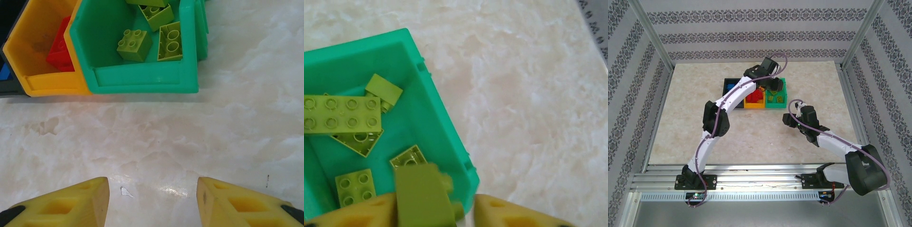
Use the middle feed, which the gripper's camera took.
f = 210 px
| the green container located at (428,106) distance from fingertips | 3.8in |
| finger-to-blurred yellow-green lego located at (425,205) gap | 0.8in |
